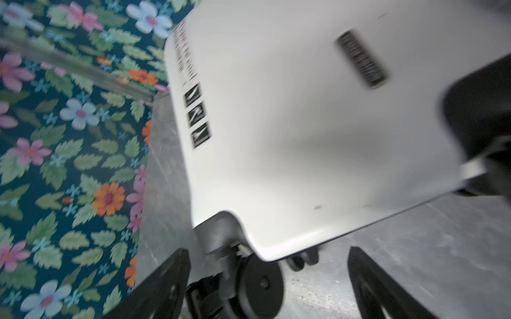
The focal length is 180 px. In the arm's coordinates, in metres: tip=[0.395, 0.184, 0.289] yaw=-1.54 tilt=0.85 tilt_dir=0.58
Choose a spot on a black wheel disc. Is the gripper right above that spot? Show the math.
Black wheel disc: at (261, 280)
Spot straight below the gripper: (300, 236)
Gap right in the picture ≈ -0.059 m
Gap up in the picture ≈ -0.053 m
Picture right, in the arm's axes = (cos(yaw), sin(yaw)) = (cos(-1.54), sin(-1.54)) = (0.031, -1.000)
Picture up, in the arm's axes = (-sin(yaw), cos(yaw)) = (1.000, 0.031)
Move = gap right × picture right + gap up × picture up = -0.059 × (0.031, -1.000) + (-0.053) × (1.000, 0.031) = (-0.055, 0.057) m
New position = tip + move = (0.395, 0.184) + (-0.055, 0.057) = (0.340, 0.241) m
Length of the move = √((-0.055)² + 0.057²) = 0.079 m
Lined up (within 0.02 m)? 0.079 ≥ 0.02, so no
